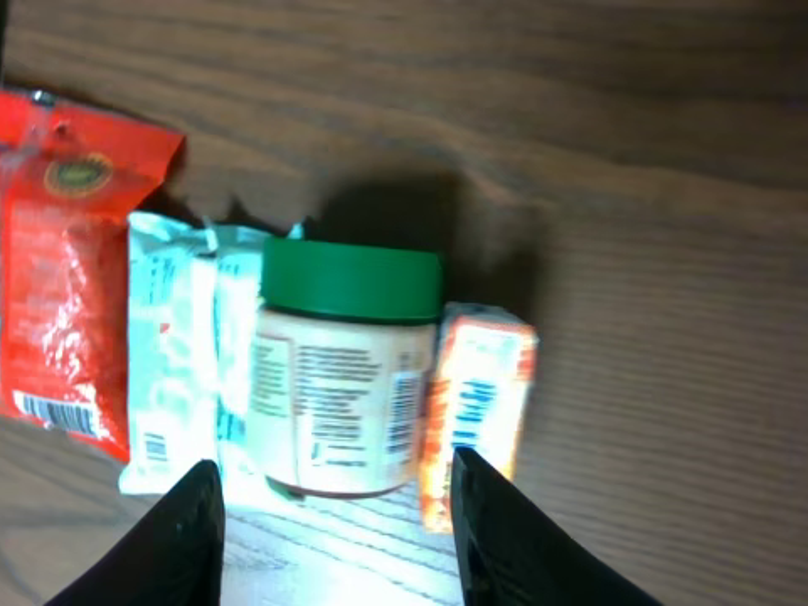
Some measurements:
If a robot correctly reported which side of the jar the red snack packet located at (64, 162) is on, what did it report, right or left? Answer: left
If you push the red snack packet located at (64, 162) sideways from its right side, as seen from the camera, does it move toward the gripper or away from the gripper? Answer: away from the gripper
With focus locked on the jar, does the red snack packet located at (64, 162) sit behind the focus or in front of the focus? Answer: behind the focus
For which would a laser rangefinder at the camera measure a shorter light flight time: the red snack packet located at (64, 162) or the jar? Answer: the jar
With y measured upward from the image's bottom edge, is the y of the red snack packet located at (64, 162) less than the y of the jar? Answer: no
